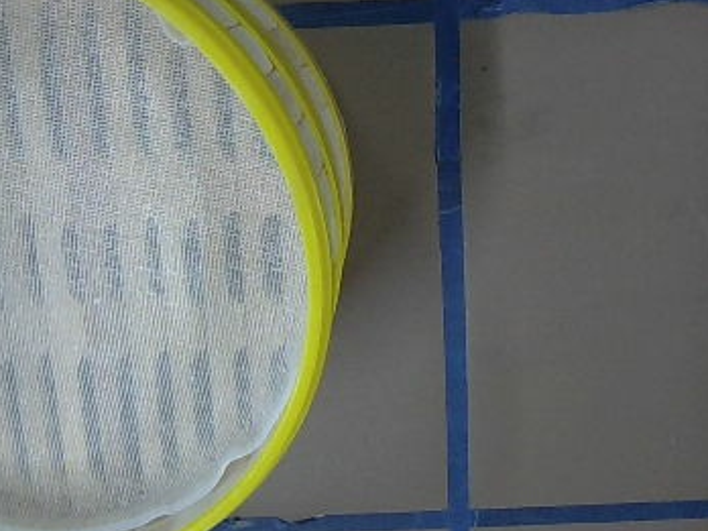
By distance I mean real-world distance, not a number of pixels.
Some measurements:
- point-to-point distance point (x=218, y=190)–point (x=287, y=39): 80 mm
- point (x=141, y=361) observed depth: 341 mm
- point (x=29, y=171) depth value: 324 mm
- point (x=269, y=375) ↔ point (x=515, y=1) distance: 177 mm
